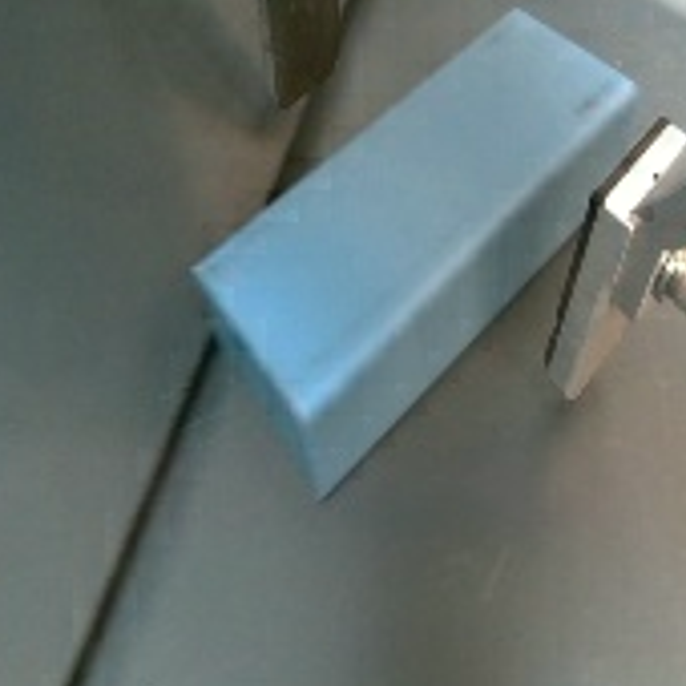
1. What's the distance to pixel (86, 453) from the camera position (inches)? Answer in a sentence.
In camera coordinates, pixel (86, 453) has a depth of 4.9 inches.
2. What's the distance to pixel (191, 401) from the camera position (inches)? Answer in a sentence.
In camera coordinates, pixel (191, 401) has a depth of 5.9 inches.
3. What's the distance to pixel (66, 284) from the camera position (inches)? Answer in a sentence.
In camera coordinates, pixel (66, 284) has a depth of 5.1 inches.
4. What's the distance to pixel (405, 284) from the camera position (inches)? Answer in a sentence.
In camera coordinates, pixel (405, 284) has a depth of 4.9 inches.
